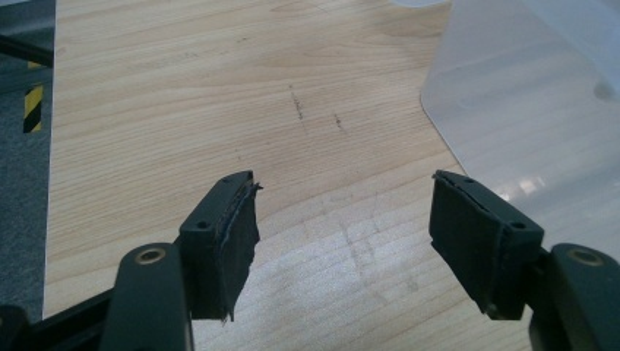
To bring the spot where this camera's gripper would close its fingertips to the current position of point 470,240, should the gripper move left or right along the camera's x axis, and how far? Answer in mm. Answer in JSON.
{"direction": "right", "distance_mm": 32}

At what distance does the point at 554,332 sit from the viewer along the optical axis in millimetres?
60

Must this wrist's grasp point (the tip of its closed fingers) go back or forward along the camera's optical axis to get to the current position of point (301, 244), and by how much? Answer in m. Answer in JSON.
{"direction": "forward", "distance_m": 0.047}

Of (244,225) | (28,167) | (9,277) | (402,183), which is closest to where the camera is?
(244,225)

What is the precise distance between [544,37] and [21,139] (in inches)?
48.21

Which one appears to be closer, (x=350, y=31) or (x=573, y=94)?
(x=573, y=94)

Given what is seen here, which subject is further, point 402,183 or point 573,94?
point 402,183

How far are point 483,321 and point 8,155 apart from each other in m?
1.201

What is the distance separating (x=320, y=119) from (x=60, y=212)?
154mm

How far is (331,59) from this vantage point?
0.222m

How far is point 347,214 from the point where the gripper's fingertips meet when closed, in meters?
0.057

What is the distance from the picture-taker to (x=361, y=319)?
0.144 meters

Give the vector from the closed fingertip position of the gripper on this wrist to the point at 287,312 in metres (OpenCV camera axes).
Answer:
(-0.020, 0.056, 0.032)

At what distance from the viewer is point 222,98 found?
0.207 m

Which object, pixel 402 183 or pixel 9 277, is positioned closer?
pixel 402 183

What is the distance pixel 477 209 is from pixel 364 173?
10.1 cm

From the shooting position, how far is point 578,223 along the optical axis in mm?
144

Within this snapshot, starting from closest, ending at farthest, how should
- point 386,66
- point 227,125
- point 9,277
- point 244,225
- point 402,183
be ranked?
point 244,225
point 402,183
point 227,125
point 386,66
point 9,277

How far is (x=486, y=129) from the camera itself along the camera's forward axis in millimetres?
154

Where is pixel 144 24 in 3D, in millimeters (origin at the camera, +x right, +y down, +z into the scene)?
(-128, -116, 242)

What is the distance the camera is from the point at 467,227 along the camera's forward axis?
8.4 cm

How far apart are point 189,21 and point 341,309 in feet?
0.758

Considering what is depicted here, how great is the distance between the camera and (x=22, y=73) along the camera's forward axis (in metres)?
1.033

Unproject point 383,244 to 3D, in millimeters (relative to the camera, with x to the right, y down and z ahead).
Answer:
(37, 35, 160)

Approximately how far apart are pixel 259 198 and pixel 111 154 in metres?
0.095

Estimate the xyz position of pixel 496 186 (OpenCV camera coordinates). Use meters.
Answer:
(0.095, 0.006, 0.162)

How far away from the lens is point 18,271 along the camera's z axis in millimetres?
745
